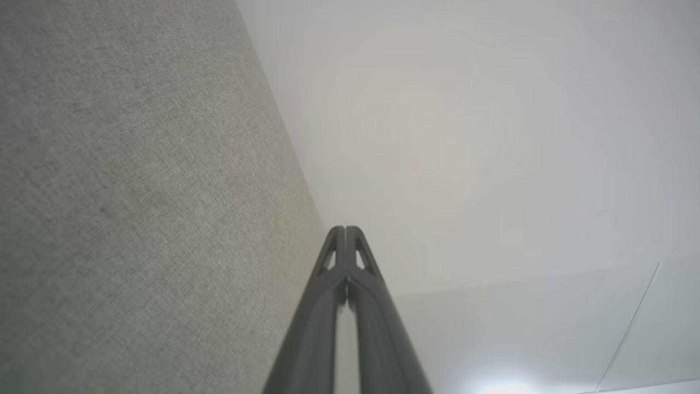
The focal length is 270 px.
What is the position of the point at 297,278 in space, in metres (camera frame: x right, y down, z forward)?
(-0.060, 0.108, 0.312)

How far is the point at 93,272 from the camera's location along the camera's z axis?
12.1 centimetres

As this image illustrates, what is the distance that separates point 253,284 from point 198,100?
16.0 centimetres

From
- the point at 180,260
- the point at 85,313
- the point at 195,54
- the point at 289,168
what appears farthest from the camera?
the point at 289,168

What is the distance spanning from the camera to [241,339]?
20.6 cm

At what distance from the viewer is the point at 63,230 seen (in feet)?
0.37

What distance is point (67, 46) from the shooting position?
0.13 metres

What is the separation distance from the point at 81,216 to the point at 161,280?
55mm

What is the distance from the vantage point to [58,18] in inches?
4.87

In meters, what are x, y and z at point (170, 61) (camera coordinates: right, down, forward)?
(-0.131, -0.092, 0.193)

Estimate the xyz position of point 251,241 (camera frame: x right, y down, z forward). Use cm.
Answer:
(-8.7, 5.0, 24.0)

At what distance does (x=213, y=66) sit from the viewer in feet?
0.80

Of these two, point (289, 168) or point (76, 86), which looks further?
point (289, 168)

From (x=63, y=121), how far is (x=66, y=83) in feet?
0.07

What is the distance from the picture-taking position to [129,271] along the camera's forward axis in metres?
0.14

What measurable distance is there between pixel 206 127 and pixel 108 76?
0.07m

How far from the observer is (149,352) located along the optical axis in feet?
0.46

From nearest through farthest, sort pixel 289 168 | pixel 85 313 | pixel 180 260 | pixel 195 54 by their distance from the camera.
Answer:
pixel 85 313 < pixel 180 260 < pixel 195 54 < pixel 289 168

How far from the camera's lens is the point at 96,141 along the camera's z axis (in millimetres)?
133

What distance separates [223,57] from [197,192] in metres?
0.15

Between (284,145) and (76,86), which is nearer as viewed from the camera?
(76,86)
